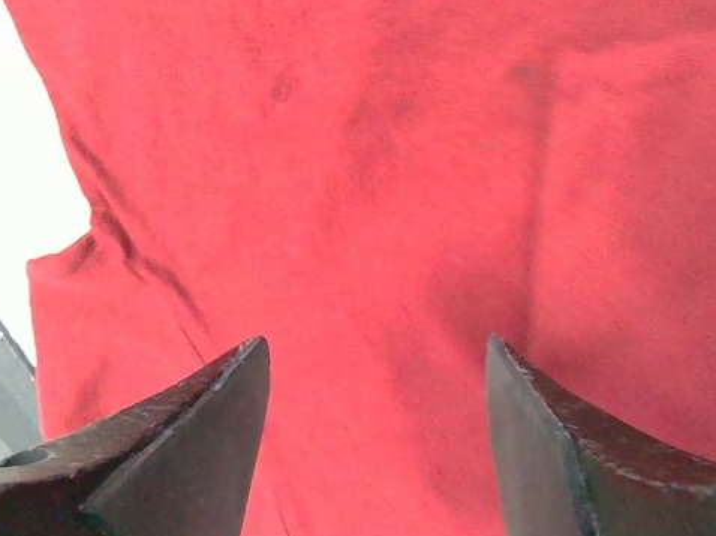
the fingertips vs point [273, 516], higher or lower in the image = higher
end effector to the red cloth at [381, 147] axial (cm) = 7
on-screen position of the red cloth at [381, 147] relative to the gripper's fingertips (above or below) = above
